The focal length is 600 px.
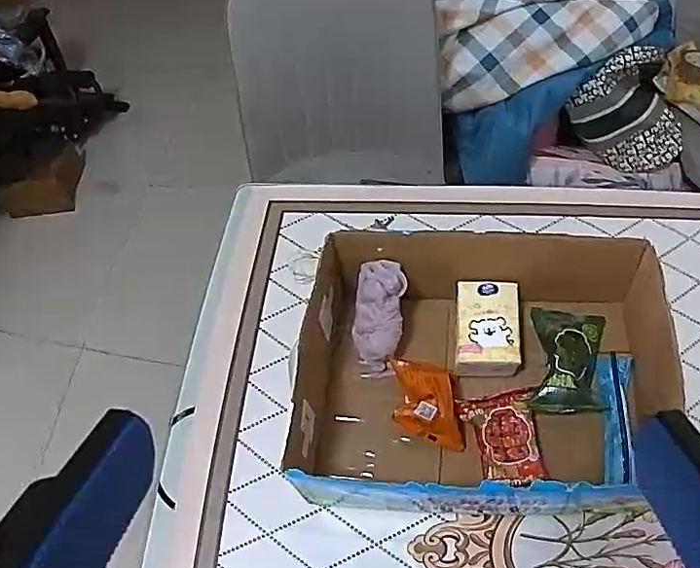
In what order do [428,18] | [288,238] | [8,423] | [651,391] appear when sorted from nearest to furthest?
1. [651,391]
2. [288,238]
3. [428,18]
4. [8,423]

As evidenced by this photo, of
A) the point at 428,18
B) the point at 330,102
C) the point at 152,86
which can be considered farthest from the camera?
the point at 152,86

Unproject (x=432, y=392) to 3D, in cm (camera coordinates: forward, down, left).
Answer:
(54.5, 10.1, -7.6)

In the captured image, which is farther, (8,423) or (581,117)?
(8,423)

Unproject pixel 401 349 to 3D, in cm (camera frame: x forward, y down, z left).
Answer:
(62.6, 7.0, -5.4)

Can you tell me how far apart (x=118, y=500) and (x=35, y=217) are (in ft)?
6.676

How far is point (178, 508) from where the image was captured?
1.846 feet

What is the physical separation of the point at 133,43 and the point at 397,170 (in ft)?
5.995

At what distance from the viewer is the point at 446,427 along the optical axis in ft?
1.776

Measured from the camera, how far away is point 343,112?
1.109 m

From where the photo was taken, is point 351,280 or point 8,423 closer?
point 351,280

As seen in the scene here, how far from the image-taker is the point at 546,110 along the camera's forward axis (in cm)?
111.3

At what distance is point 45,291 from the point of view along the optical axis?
64.92 inches

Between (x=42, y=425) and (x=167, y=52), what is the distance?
5.275ft

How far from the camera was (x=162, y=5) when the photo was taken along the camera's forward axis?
2549mm

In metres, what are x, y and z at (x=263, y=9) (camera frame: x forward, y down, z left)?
(0.967, -0.481, 0.159)

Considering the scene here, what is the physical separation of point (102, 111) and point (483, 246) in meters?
1.881

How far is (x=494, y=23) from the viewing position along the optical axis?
106.5 cm

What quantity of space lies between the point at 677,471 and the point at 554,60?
1142 mm

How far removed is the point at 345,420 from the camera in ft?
1.932

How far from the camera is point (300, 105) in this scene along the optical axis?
1.102 metres

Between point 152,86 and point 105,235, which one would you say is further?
point 152,86

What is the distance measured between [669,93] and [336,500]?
3.820ft
